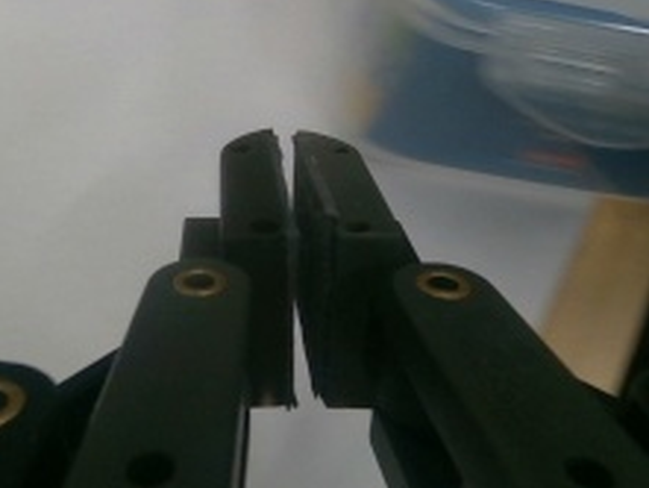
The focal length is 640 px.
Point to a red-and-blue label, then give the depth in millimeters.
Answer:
(559, 160), 186 millimeters

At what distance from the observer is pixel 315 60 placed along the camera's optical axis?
0.701ft

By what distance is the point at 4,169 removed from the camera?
0.528ft

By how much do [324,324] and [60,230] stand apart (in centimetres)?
9.9

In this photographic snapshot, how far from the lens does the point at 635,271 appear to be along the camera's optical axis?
0.677 ft

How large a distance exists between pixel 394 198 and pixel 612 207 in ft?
0.244

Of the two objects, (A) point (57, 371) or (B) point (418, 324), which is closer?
(B) point (418, 324)

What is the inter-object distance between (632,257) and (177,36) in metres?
0.158

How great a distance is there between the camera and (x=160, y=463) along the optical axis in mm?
54

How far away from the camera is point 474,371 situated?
0.066 meters

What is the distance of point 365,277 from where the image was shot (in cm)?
8.6

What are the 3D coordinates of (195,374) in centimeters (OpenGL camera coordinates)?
(-1.3, -1.3, -6.3)

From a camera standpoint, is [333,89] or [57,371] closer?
[57,371]

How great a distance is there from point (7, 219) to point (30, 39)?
64 mm

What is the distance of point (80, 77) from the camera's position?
0.598ft

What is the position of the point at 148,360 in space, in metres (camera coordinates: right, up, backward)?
(-0.018, -0.012, -0.064)

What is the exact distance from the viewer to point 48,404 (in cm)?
6.0

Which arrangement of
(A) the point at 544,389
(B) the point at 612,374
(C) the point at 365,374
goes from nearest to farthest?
(A) the point at 544,389, (C) the point at 365,374, (B) the point at 612,374
